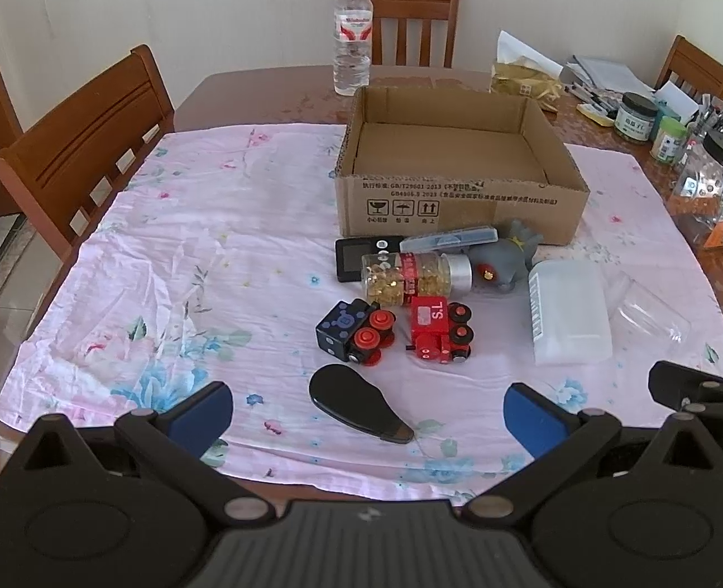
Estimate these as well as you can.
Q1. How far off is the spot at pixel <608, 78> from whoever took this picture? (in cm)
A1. About 108.6 centimeters

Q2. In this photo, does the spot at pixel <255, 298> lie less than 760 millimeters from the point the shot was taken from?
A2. Yes

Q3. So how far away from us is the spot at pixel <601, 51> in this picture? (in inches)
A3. About 47.1 inches

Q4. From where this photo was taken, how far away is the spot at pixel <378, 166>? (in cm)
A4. About 48.5 centimeters

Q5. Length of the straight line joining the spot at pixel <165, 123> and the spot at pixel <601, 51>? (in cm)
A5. About 151.5 centimeters

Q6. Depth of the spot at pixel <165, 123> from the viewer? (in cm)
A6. About 62.6 centimeters

